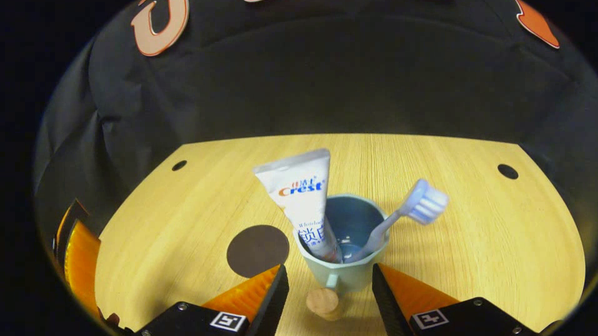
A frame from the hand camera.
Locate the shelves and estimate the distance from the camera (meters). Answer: I don't see any shelves in this image.
Tell me how much more distant the spot at (x=179, y=89) is than the pale blue-green cup at pixel (x=345, y=267). Answer: The spot at (x=179, y=89) is farther from the camera than the pale blue-green cup at pixel (x=345, y=267) by 0.297 meters.
